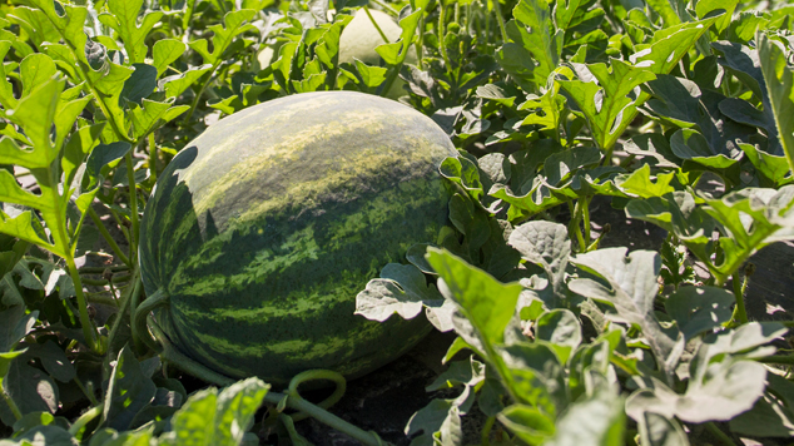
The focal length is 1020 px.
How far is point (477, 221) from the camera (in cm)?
94.9
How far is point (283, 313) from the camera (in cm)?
90.5
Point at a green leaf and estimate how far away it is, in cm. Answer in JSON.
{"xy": [793, 104], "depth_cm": 74.7}
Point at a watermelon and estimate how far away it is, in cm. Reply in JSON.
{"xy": [293, 232], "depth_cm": 89.5}
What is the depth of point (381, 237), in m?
0.908
